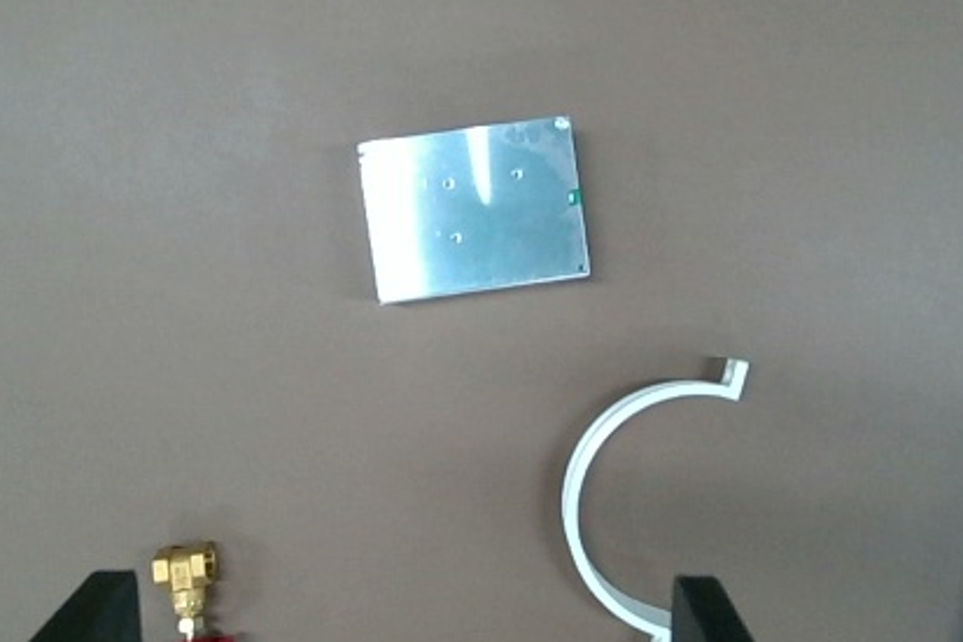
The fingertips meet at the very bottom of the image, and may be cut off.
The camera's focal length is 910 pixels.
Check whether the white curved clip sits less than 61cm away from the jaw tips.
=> Yes
